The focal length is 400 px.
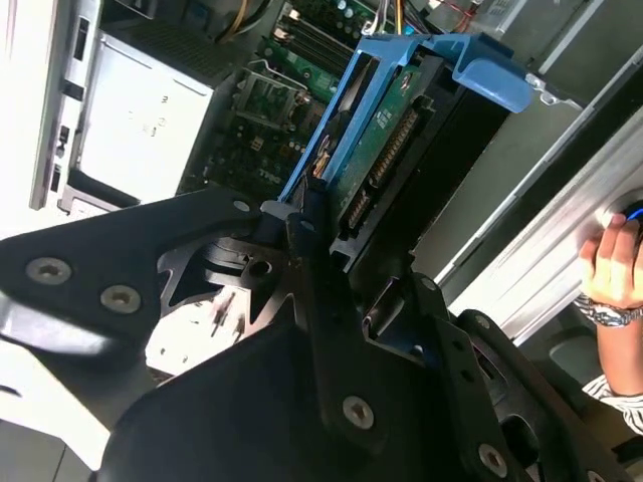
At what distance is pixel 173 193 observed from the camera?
326mm

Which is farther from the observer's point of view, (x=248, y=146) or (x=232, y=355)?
(x=248, y=146)

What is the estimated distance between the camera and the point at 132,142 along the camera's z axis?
303 millimetres

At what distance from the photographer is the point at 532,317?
0.600 metres

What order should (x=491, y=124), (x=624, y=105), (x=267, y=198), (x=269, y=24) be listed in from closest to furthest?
(x=491, y=124), (x=624, y=105), (x=269, y=24), (x=267, y=198)

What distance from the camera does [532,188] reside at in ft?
0.979

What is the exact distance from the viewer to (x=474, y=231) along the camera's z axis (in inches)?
13.69

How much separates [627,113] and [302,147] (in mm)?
289

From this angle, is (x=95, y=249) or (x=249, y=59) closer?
(x=95, y=249)

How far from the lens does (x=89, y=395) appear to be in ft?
0.204

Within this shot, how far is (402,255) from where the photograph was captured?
0.125 metres

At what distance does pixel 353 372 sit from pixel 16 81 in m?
0.316

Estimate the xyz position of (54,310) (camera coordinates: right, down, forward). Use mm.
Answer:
(-42, 11, 62)

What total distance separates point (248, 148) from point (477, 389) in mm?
404

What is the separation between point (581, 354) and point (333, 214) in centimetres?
76.2

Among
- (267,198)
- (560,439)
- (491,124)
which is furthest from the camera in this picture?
(267,198)

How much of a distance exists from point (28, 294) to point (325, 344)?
0.164ft

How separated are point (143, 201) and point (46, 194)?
74 mm

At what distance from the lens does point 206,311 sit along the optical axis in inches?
23.42

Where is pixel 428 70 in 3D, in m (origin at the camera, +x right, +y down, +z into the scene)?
(0.031, -0.047, 0.111)

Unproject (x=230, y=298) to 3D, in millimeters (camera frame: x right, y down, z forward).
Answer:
(-131, 88, 588)

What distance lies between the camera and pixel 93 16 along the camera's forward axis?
0.249 metres

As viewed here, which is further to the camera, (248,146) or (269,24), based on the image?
(248,146)
